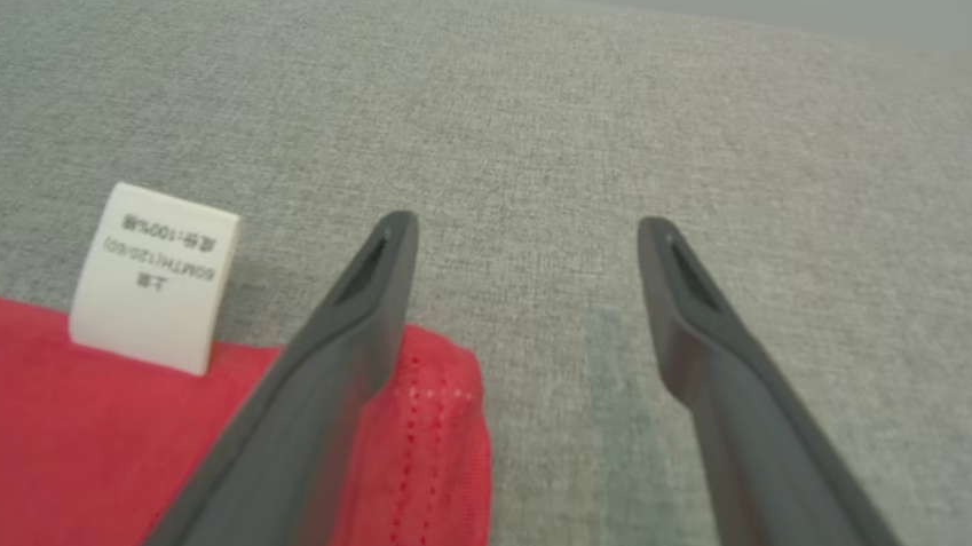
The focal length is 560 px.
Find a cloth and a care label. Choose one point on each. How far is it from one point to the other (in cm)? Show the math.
Cloth: pixel (9, 444), depth ≈ 8.9 cm
Care label: pixel (156, 267), depth ≈ 9.8 cm
Offset across the image ≈ 3.6 cm
Depth offset = 9.8 - 8.9 = 0.9 cm
Straight-line distance = √(offset across the image² + depth offset²) = √(3.6² + 0.9²) = 3.7 cm
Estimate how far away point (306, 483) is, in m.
0.060
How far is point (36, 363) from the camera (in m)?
0.097
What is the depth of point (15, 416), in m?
0.092
